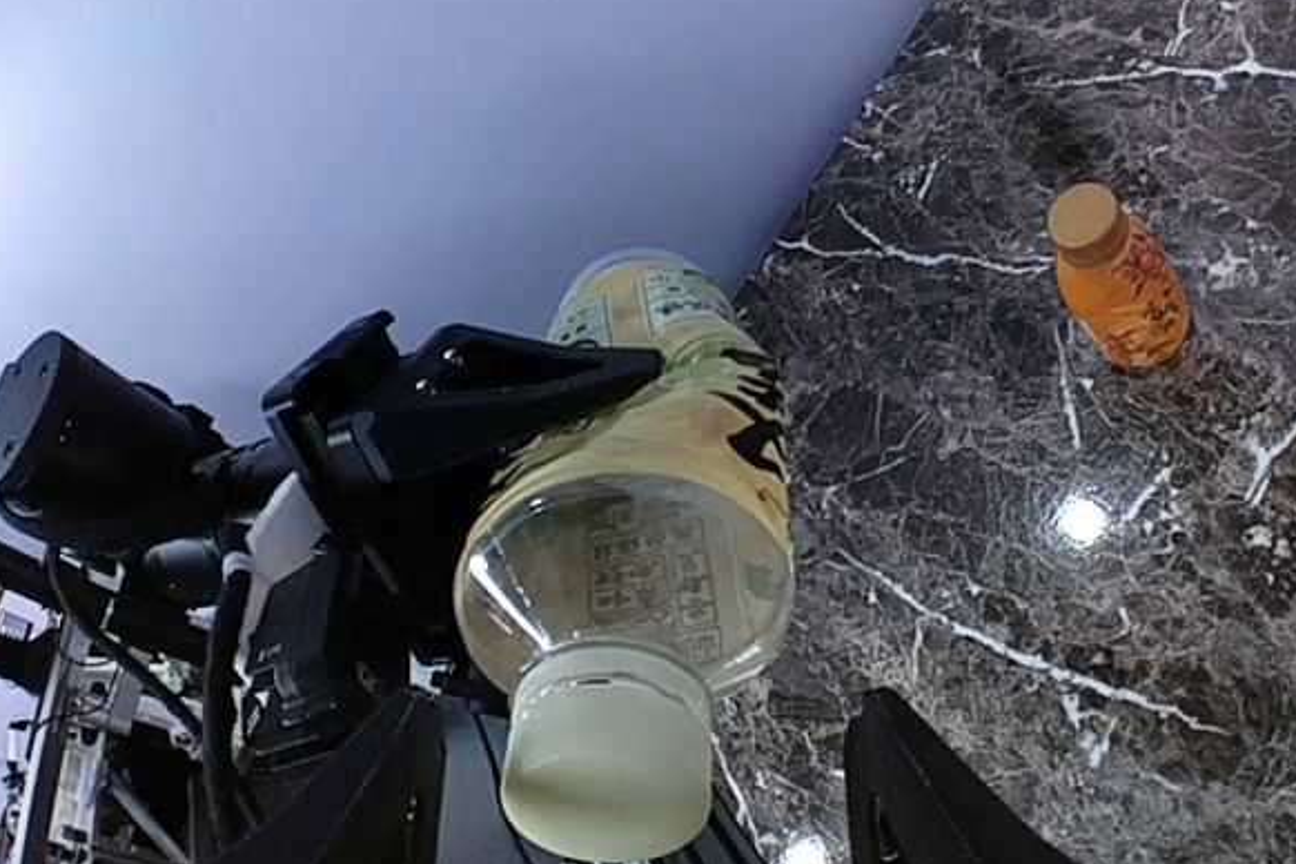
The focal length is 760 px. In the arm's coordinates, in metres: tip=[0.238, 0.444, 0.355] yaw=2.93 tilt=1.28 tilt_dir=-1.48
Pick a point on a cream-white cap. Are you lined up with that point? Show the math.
Cream-white cap: at (609, 740)
Going straight down, the gripper lands at: (647, 729)
Gap right in the picture: about -0.003 m
Gap up in the picture: about -0.003 m
Picture right, in the arm's axes = (cos(yaw), sin(yaw)) = (cos(2.93), sin(2.93)) = (-0.978, 0.210)
Picture up, in the arm's axes = (-sin(yaw), cos(yaw)) = (-0.210, -0.978)
Move = gap right * picture right + gap up * picture up = -0.003 * (-0.978, 0.210) + (-0.003) * (-0.210, -0.978) = (0.004, 0.002) m
Goal = tip + move = (0.238, 0.444) + (0.004, 0.002) = (0.242, 0.446) m
Length of the move = sqrt(0.004^2 + 0.002^2) = 0.004 m
Lined up (within 0.02 m)? 0.004 < 0.02, so yes
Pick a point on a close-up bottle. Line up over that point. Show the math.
Close-up bottle: at (624, 591)
Going straight down, the gripper lands at: (647, 729)
Gap right in the picture: about -0.013 m
Gap up in the picture: about 0.027 m
Picture right, in the arm's axes = (cos(yaw), sin(yaw)) = (cos(2.93), sin(2.93)) = (-0.978, 0.210)
Picture up, in the arm's axes = (-sin(yaw), cos(yaw)) = (-0.210, -0.978)
Move = gap right * picture right + gap up * picture up = -0.013 * (-0.978, 0.210) + 0.027 * (-0.210, -0.978) = (0.007, -0.029) m
Goal = tip + move = (0.238, 0.444) + (0.007, -0.029) = (0.245, 0.415) m
Length of the move = sqrt(0.007^2 + (-0.029)^2) = 0.030 m
Lined up to begin with (within 0.02 m)? 0.030 >= 0.02, so no
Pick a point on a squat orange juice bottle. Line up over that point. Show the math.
Squat orange juice bottle: at (1118, 283)
Going straight down, the gripper lands at: (647, 729)
Gap right in the picture: about 0.077 m
Gap up in the picture: about 0.216 m
Picture right, in the arm's axes = (cos(yaw), sin(yaw)) = (cos(2.93), sin(2.93)) = (-0.978, 0.210)
Picture up, in the arm's axes = (-sin(yaw), cos(yaw)) = (-0.210, -0.978)
Move = gap right * picture right + gap up * picture up = 0.077 * (-0.978, 0.210) + 0.216 * (-0.210, -0.978) = (-0.121, -0.195) m
Goal = tip + move = (0.238, 0.444) + (-0.121, -0.195) = (0.117, 0.249) m
Length of the move = sqrt((-0.121)^2 + (-0.195)^2) = 0.229 m
Lined up to begin with (within 0.02 m)? 0.229 >= 0.02, so no
